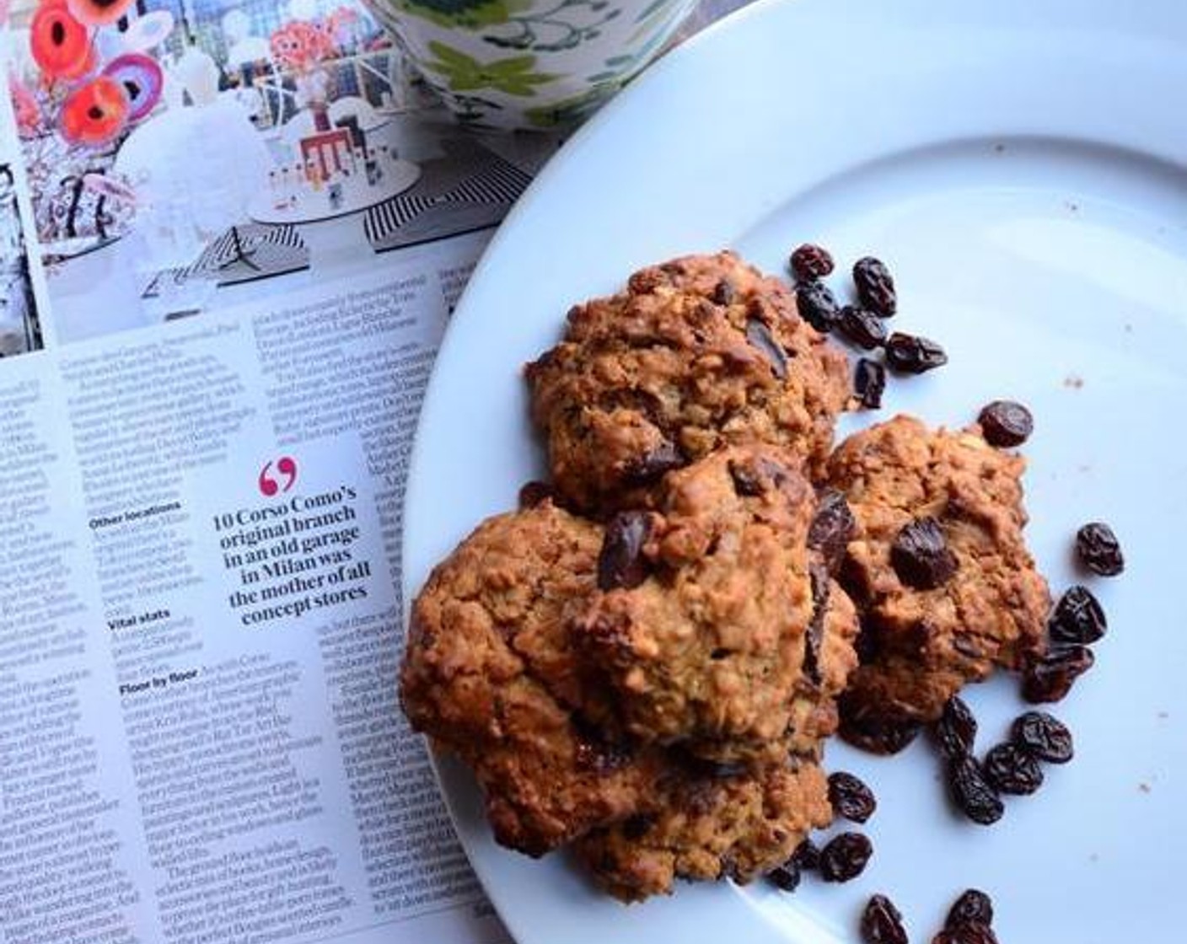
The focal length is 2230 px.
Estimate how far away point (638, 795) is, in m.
0.415
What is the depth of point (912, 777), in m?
0.456
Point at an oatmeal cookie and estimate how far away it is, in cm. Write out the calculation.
Position in the image: (521, 680)
Edges: (483, 523), (561, 842)
Span in the image = sqrt((561 - 483)^2 + (842 - 523)^2) = 328 px
Real span ≈ 6.1 cm
Depth = focal length * real span / span in the image = 2230 * 6.1 / 328 = 41.5 cm
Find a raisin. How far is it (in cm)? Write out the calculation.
Position in the image: (832, 528)
Edges: (829, 570), (835, 488)
Span in the image = sqrt((835 - 829)^2 + (570 - 488)^2) = 82 px
Real span ≈ 1.6 cm
Depth = focal length * real span / span in the image = 2230 * 1.6 / 82 = 43.5 cm
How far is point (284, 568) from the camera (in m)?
0.479
